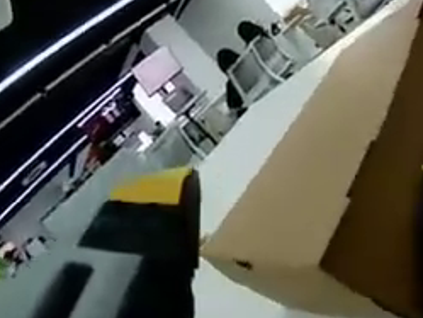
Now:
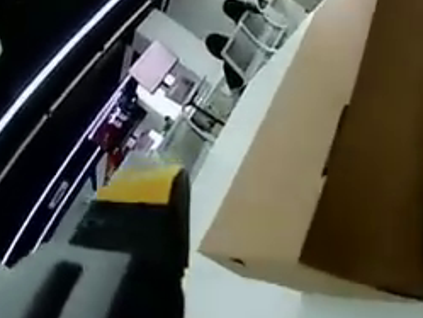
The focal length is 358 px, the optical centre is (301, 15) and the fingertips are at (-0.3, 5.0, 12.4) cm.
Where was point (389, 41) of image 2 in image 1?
[411, 91]
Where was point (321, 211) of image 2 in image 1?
[342, 226]
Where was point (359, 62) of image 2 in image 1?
[387, 105]
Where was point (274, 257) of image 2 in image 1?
[289, 262]
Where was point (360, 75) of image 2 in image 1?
[388, 117]
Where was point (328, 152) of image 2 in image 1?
[353, 177]
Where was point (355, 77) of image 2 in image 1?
[383, 118]
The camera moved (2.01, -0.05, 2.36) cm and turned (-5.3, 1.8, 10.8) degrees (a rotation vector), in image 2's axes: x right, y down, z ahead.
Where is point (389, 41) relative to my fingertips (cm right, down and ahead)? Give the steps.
Match in image 1: (411, 91)
Lens distortion: too large to triangulate
Depth by eye ≈ 21.9 cm
Right of the camera = (x − centre x) × depth ÷ focal length = (389 − 301) × 21.9 ÷ 358 = 5.4 cm
Down from the camera = (y − centre y) × depth ÷ focal length = (41 − 15) × 21.9 ÷ 358 = 1.6 cm
Offset = (right, down, depth) − fingertips = (5.4, 1.6, 21.9) − (-0.3, 5.0, 12.4) = (5.7, -3.4, 9.5) cm
Would the fingertips close on that exact spot? no
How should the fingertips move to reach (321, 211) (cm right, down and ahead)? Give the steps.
Match in image 1: (342, 226)
Lens distortion: too large to triangulate
Depth by eye ≈ 13.4 cm
Right of the camera ≈ 0.9 cm
Down from the camera ≈ 8.2 cm
Offset = (right, down, depth) − fingertips = (0.9, 8.2, 13.4) − (-0.3, 5.0, 12.4) = (1.2, 3.2, 1.0) cm
Would the fingertips close on that exact spot? no
